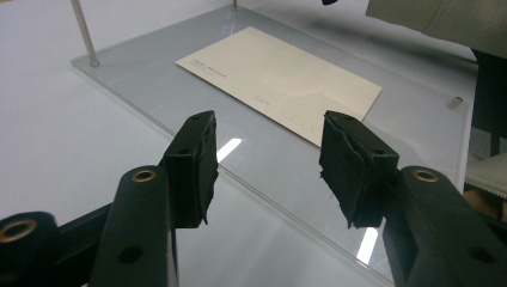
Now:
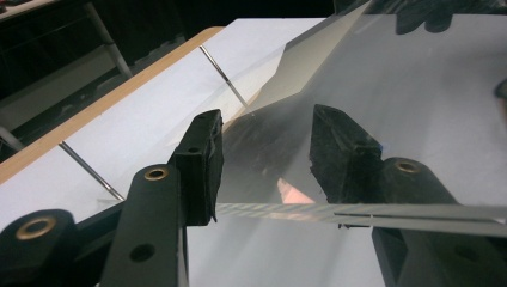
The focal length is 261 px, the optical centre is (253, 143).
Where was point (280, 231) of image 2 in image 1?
[266, 135]
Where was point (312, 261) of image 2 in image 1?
[292, 163]
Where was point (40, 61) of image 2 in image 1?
out of view
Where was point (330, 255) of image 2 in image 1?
[309, 162]
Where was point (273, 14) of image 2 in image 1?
out of view
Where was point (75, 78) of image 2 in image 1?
out of view
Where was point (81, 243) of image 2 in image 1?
on the gripper
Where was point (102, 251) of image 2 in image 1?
on the gripper
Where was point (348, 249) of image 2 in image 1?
hidden
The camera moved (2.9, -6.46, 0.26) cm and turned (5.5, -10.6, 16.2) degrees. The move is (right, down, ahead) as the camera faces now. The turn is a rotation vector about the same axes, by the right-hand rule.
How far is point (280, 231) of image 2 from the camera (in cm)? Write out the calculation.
In image 1: (266, 135)
Lens distortion: small
Without the rotation = (266, 135) rotated by (-5.5, 10.6, -16.2) degrees = (316, 150)
Parallax in y = 150 − 231 = -81 px
Pixels from centre = 150 − 143 = 7 px
Depth = (focal length × move down − pixels from centre × move ahead) ÷ parallax = (261 × (-6.46) − 7 × 0.26) ÷ (-81) = (-1686.06 − 1.82) ÷ (-81) = -1687.88 ÷ (-81) = 20.8 cm
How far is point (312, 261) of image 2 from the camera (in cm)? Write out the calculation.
In image 1: (292, 163)
Lens distortion: small
Without the rotation = (292, 163) rotated by (-5.5, 10.6, -16.2) degrees = (351, 170)
Parallax in y = 170 − 261 = -91 px
Pixels from centre = 170 − 143 = 27 px
Depth = (focal length × move down − pixels from centre × move ahead) ÷ parallax = (261 × (-6.46) − 27 × 0.26) ÷ (-91) = (-1686.06 − 7.02) ÷ (-91) = -1693.08 ÷ (-91) = 18.6 cm
